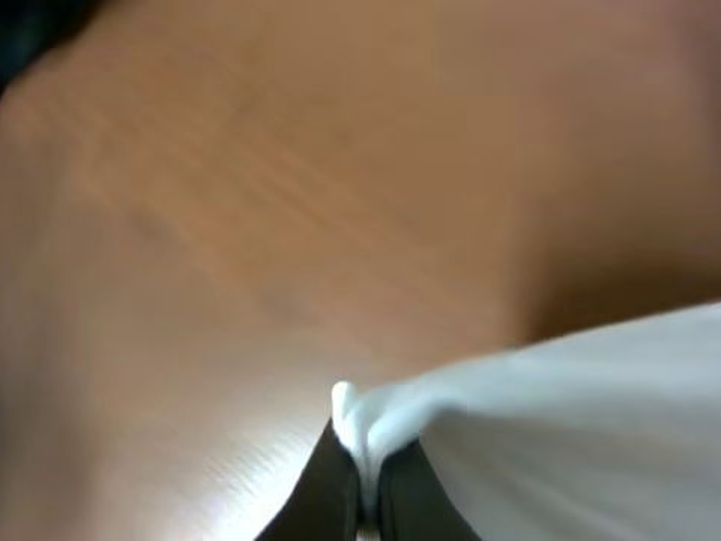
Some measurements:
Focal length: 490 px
depth reading for the T-shirt located at 612,406 = 13.3 cm
camera range to the surface at 299,331 = 20.5 cm
distance between the T-shirt located at 612,406 and the surface at 177,175 = 20.7 cm
